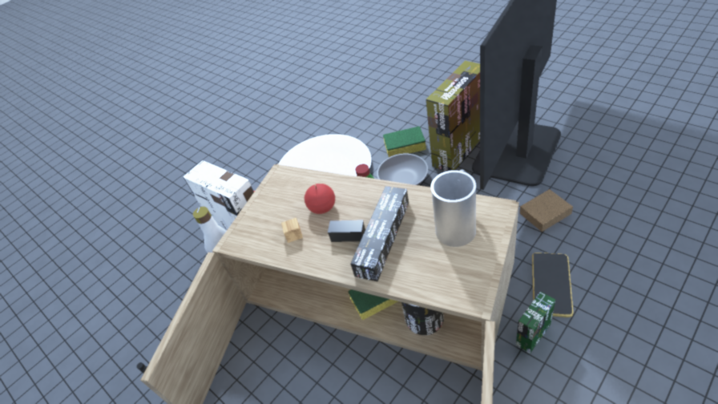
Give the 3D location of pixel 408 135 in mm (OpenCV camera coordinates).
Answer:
(131, -176, 1289)

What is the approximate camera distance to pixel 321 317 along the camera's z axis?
97.6cm

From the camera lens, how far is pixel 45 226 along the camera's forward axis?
4.427ft

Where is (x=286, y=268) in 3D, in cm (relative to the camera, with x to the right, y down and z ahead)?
(-12.9, 11.9, 86.1)

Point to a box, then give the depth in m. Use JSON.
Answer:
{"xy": [534, 321], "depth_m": 0.810}

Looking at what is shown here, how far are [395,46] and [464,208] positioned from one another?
3.553 feet

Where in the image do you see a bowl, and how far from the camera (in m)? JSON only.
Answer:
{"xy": [403, 169], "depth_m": 1.245}

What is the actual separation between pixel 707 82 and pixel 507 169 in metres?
0.61

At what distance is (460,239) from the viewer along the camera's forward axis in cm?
81.4

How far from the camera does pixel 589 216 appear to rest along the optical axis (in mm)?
1046

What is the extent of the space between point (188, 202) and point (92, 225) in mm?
270

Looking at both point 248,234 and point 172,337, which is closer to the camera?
point 172,337

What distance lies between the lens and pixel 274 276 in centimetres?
106.8

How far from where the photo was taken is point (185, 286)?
1110mm

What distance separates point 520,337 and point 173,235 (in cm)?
86.1

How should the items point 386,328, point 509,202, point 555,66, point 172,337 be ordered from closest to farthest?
point 172,337
point 509,202
point 386,328
point 555,66

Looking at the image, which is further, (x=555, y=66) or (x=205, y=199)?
(x=555, y=66)

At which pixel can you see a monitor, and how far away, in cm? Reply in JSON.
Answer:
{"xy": [515, 95], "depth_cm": 103.7}

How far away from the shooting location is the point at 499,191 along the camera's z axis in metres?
1.14

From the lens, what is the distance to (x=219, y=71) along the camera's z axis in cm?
179.1
